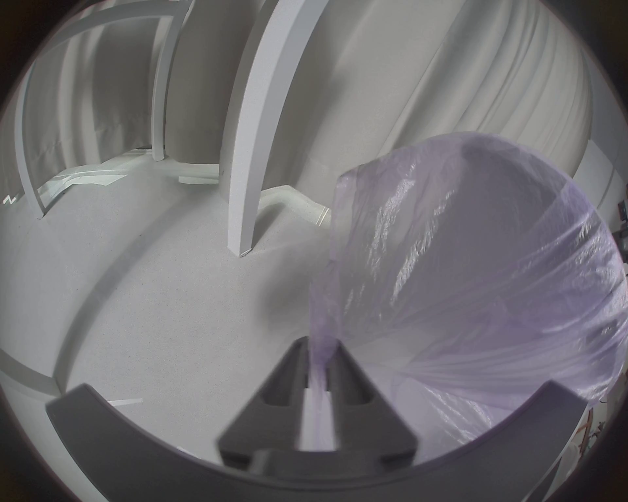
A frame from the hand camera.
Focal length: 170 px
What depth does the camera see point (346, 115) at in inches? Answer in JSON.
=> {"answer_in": 9.7}
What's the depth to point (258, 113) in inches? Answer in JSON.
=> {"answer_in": 4.2}
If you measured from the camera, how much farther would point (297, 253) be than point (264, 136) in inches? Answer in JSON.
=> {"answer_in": 6.2}
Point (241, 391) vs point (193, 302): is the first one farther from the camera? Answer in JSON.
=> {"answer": false}
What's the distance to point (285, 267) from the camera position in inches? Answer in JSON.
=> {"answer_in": 10.0}
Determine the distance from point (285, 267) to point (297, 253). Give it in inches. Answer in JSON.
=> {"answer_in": 1.5}
